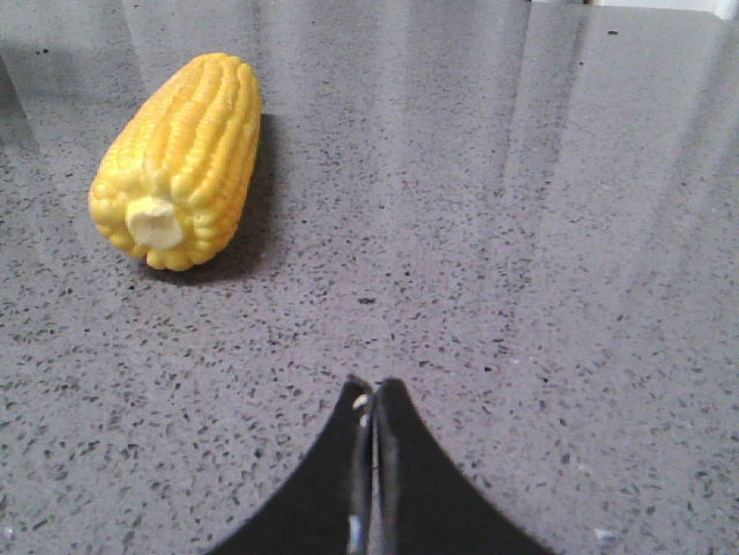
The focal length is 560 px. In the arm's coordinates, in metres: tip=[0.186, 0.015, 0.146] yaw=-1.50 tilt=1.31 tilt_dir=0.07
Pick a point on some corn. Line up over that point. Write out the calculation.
Corn: pixel (170, 185)
Where the gripper would land: (376, 523)
Gap right in the image ~ -0.067 m
Gap up in the image ~ 0.092 m
Image right, in the arm's axes = (cos(yaw), sin(yaw)) = (cos(-1.50), sin(-1.50)) = (0.071, -0.997)
Image up, in the arm's axes = (-sin(yaw), cos(yaw)) = (0.997, 0.071)
Move = gap right * image right + gap up * image up = -0.067 * (0.071, -0.997) + 0.092 * (0.997, 0.071) = (0.087, 0.073) m
Target = tip + move = (0.186, 0.015) + (0.087, 0.073) = (0.273, 0.088) m
Length of the move = sqrt(0.087**2 + 0.073**2) = 0.114 m
Lined up before moving (within 0.02 m)? 0.114 >= 0.02, so no
